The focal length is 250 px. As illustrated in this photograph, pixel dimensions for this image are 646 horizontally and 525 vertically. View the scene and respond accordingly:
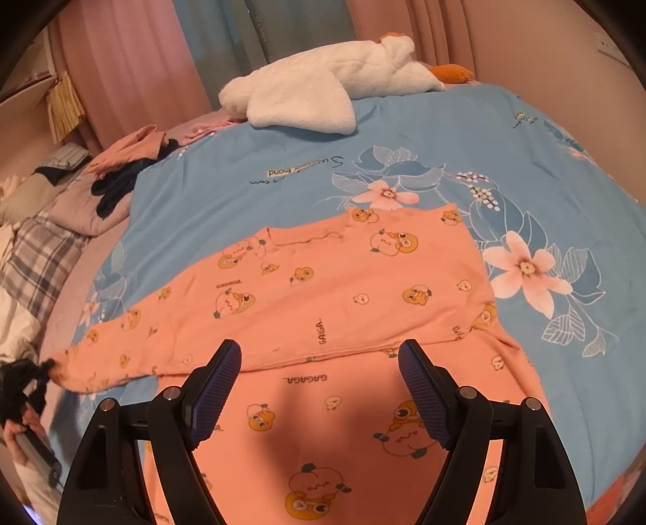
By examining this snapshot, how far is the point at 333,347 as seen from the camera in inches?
7.80

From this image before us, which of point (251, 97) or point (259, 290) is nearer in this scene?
point (259, 290)

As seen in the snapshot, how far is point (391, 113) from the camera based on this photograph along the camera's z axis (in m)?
0.445

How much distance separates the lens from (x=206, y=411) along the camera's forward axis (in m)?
0.071

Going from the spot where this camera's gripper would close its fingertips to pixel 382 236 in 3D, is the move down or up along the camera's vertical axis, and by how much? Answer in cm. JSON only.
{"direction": "up", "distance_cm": 8.0}

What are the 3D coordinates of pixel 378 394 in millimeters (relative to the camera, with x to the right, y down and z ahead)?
(41, 85, 164)

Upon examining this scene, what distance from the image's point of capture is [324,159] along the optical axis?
428 mm

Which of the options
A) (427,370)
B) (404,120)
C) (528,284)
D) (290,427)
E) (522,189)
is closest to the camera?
(427,370)

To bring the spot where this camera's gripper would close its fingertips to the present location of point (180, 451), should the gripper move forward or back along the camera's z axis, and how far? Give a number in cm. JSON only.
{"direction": "back", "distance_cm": 8.3}

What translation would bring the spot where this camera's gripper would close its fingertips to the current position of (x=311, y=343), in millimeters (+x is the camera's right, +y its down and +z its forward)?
(-11, 19, 76)

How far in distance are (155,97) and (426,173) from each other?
1472 millimetres

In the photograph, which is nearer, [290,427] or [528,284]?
[290,427]

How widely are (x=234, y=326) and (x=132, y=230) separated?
17.44 inches

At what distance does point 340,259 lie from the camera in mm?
257

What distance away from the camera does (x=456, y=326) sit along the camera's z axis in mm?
179

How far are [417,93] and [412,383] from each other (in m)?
0.663

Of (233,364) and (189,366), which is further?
(189,366)

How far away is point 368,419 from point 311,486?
65 millimetres

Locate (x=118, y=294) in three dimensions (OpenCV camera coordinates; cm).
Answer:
(-33.4, 2.7, 30.6)

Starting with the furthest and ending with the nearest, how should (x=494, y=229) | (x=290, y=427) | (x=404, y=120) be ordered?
(x=404, y=120), (x=494, y=229), (x=290, y=427)

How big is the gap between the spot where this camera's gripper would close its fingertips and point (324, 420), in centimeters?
7.4

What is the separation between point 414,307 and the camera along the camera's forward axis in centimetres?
20.0

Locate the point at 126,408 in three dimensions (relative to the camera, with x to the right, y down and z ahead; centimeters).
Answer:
(-7.3, 4.9, 6.2)

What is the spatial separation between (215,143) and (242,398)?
22.58 inches

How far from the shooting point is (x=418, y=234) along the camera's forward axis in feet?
0.805

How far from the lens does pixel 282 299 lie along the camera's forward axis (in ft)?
0.796

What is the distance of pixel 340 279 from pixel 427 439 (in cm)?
16.3
